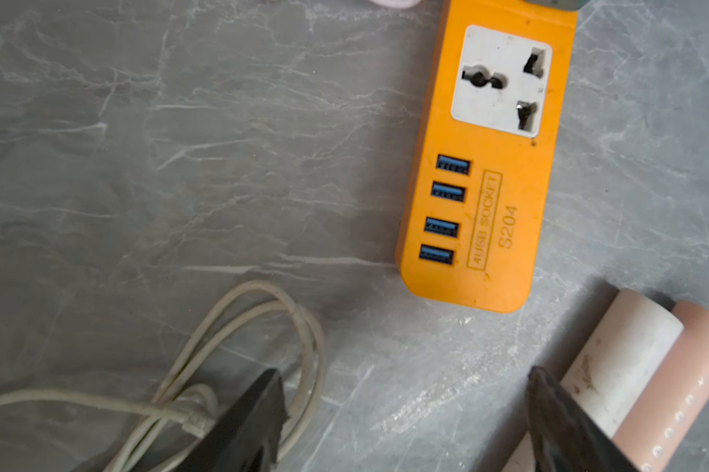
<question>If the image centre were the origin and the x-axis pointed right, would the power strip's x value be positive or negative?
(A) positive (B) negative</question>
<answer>A</answer>
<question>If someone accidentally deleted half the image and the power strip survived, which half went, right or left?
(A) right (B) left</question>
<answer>B</answer>
